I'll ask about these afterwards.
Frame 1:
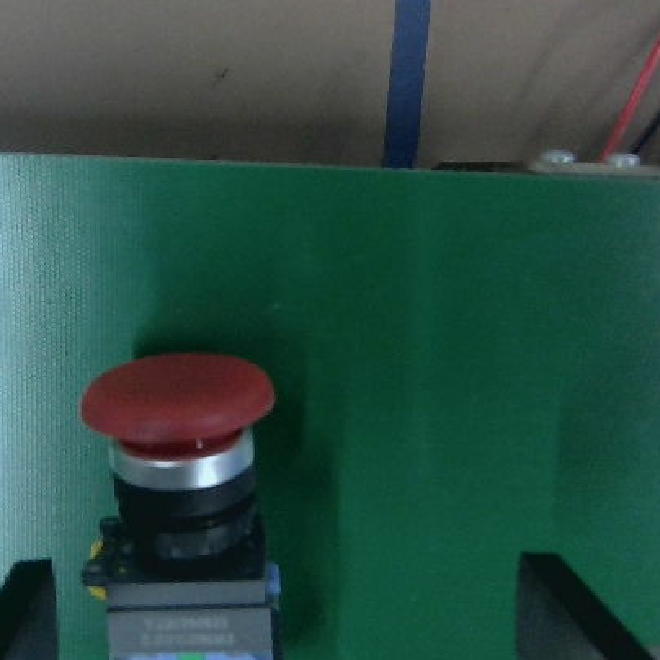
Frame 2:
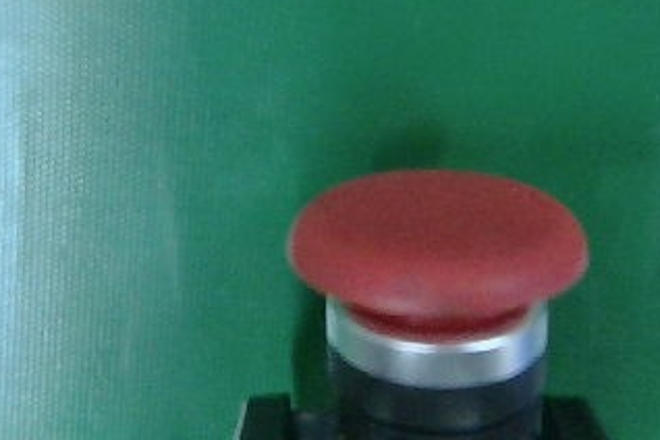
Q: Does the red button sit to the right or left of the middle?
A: right
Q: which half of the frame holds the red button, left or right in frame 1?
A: left
